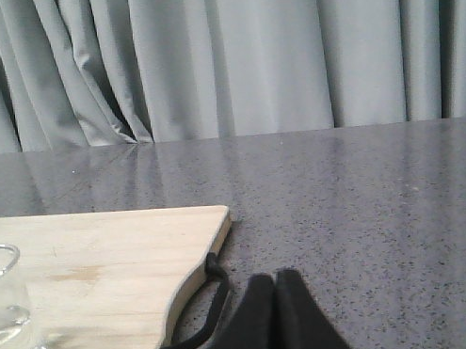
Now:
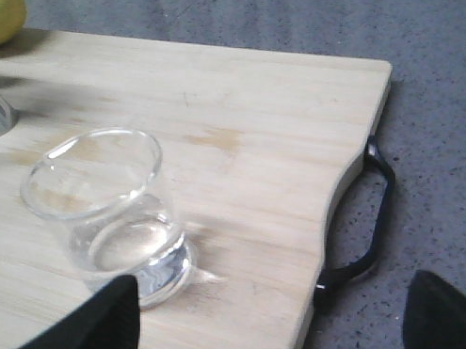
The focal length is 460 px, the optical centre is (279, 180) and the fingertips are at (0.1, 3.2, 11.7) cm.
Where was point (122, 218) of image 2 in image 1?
out of view
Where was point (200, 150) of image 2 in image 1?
[64, 283]
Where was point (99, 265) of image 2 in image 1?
out of view
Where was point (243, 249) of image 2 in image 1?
[95, 343]
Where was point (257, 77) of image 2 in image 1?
[119, 228]
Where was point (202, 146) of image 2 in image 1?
[66, 281]
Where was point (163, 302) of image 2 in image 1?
out of view
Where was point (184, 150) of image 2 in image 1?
[49, 286]
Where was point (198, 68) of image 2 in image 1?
[68, 229]
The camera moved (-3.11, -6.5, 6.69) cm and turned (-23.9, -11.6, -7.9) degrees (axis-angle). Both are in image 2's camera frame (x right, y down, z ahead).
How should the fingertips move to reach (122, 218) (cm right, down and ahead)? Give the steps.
Same point in image 1: out of view, so can't triangulate
Estimated depth: about 18.8 cm
Right of the camera = (x - centre x) * depth / focal length = (122 - 279) * 18.8 / 460 = -6.4 cm
Down from the camera = (y - centre y) * depth / focal length = (218 - 180) * 18.8 / 460 = 1.6 cm
From the fingertips = (right, down, depth) - fingertips = (-6.4, 1.6, 18.8) - (0.1, 3.2, 11.7) = (-6.5, -1.6, 7.1) cm
Between the fingers? no
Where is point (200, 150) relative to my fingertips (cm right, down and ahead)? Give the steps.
Same point in image 1: (64, 283)
Lens distortion: small
Without the rotation = (64, 283) rotated by (23.9, 11.6, 7.9) degrees = (171, 65)
Disparity in y = 65 - 150 = -85 px
Pixels from centre = 65 - 180 = -115 px
Depth = (focal length * move down - pixels from centre * move ahead) / disparity = (460 * (-6.5) - (-115) * 6.69) / (-85) = (-2990 - (-769.35)) / (-85) = -2220.65 / (-85) = 26.1 cm
Right of the camera = (x - centre x) * depth / focal length = (200 - 279) * 26.1 / 460 = -4.5 cm
Down from the camera = (y - centre y) * depth / focal length = (150 - 180) * 26.1 / 460 = -1.7 cm
From the fingertips = (right, down, depth) - fingertips = (-4.5, -1.7, 26.1) - (0.1, 3.2, 11.7) = (-4.6, -4.9, 14.4) cm
Between the fingers? no
